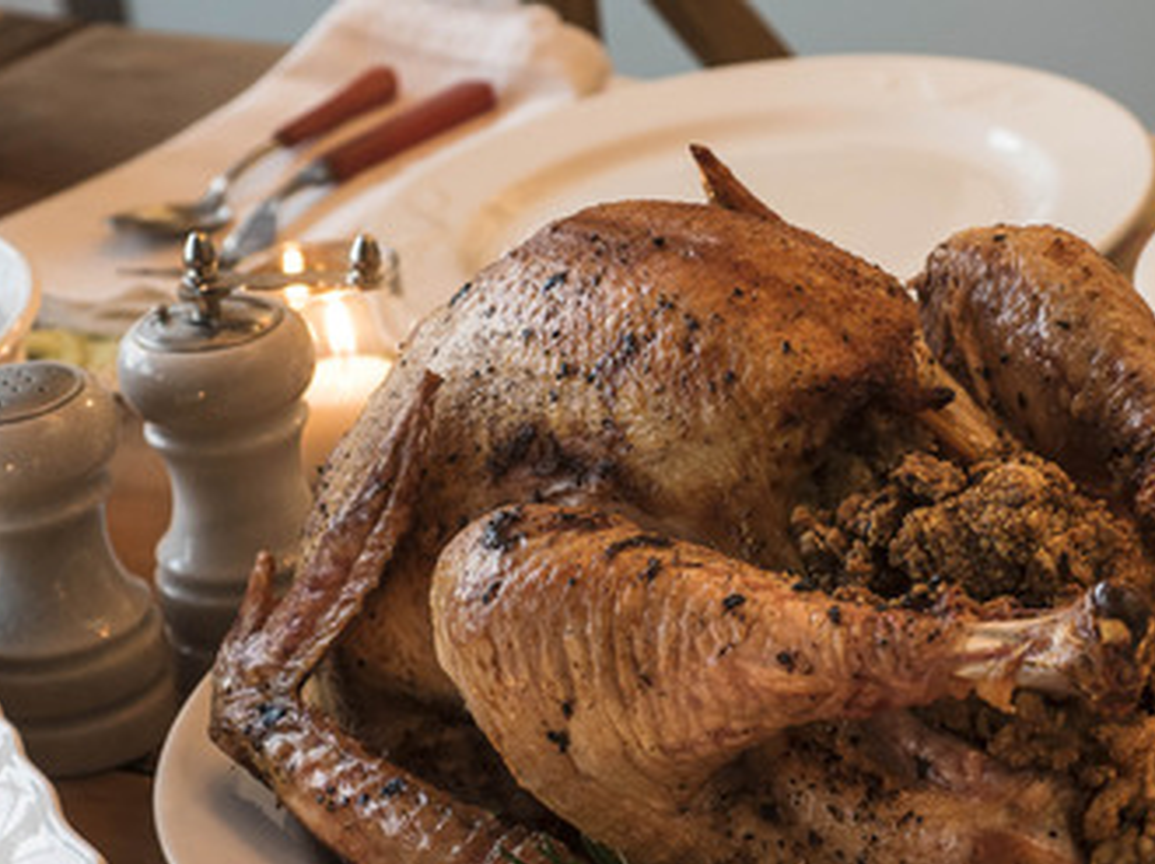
**Question:** The pepper grinder seen at (218,442) width (cm)? Answer in a sentence.
**Answer:** The pepper grinder seen at (218,442) measures 5.0 cm across.

**Question:** Length of the pepper grinder seen at (218,442) (longest side) (cm)? Answer in a sentence.
**Answer:** The longest visible dimension of the pepper grinder seen at (218,442) is 14.2 cm.

**Question:** Farther one, the pepper grinder seen at (218,442) or the roast turkey? Answer in a sentence.
**Answer:** In this photo, of the pepper grinder seen at (218,442) and the roast turkey, the more distant one is the pepper grinder.

